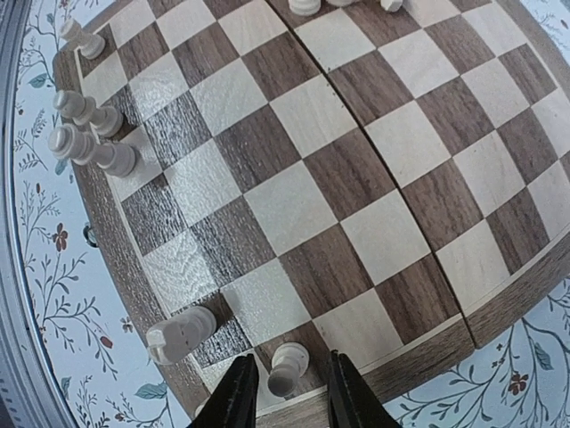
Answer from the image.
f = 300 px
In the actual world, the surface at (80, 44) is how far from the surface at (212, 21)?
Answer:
My estimate is 86 mm.
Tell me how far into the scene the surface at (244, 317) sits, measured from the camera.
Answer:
Estimated at 127 mm.
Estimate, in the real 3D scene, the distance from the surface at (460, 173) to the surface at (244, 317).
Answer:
I'd say 113 mm.
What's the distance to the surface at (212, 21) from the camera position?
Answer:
It's about 138 mm away.
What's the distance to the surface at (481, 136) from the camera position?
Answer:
About 116 mm from the camera.
